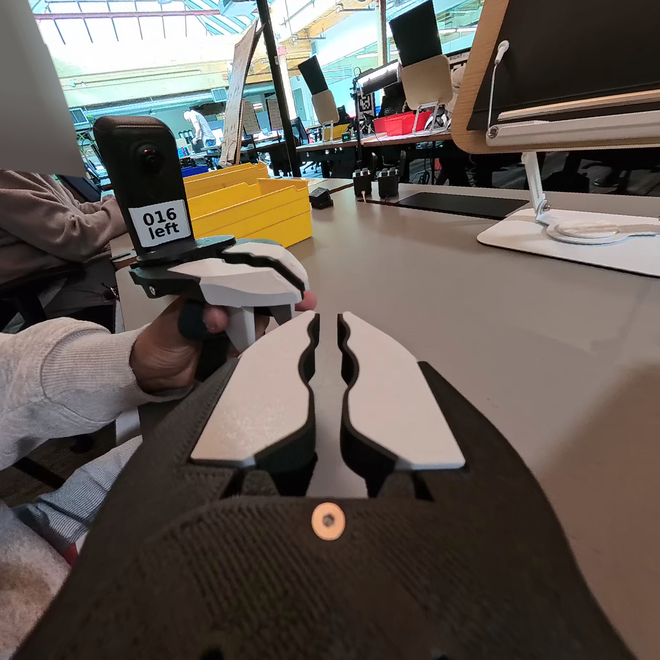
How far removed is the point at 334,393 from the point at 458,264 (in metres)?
0.265

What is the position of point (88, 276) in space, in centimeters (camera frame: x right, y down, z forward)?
(-76.1, -16.7, 87.1)

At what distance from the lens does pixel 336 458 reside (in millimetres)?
193

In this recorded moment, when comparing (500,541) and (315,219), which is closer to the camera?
(500,541)

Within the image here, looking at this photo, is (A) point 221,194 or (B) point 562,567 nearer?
(B) point 562,567

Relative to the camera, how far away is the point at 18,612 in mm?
184

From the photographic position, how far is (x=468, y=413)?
0.077 metres

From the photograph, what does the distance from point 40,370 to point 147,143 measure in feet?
0.643

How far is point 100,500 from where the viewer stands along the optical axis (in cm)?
29.5

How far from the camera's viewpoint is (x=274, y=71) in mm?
1353

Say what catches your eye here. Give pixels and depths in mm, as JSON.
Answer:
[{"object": "black mat", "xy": [457, 205], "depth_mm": 569}, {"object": "wooden board", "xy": [471, 89], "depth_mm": 346}]

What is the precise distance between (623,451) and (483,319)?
0.474ft

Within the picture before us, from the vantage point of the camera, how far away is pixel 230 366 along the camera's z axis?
92 mm

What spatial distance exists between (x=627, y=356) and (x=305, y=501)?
291mm

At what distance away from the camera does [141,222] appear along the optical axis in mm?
203

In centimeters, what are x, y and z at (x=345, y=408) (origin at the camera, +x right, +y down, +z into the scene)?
(0.4, 2.2, 7.9)

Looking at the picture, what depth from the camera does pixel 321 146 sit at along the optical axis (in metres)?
2.541

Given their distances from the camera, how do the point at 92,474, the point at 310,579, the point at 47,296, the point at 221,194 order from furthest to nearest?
the point at 47,296 > the point at 221,194 > the point at 92,474 > the point at 310,579
